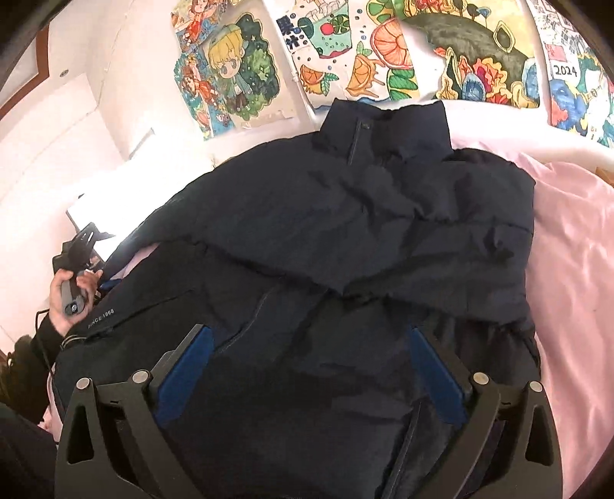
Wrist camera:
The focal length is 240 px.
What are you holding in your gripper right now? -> Nothing
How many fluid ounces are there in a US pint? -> There are 16 US fluid ounces in a US pint.
I'm trying to figure out how much farther back the point at x=197, y=165 is than the point at x=256, y=192. Any idea? A rough figure will do. -> about 609 mm
Distance, the dark navy padded jacket seen at x=345, y=238 to the point at x=188, y=282? A rough figure will do. -> about 219 mm
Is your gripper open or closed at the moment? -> Open
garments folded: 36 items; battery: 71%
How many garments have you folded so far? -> 36 items
What's the distance from my viewpoint to the dark navy padded jacket seen at x=345, y=238? A rough figure will do. -> about 271 mm
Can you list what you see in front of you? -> I see dark clothing laid on pink bedding, colorful illustrated pictures on the wall, and a person's hand holding a gripper-like device.
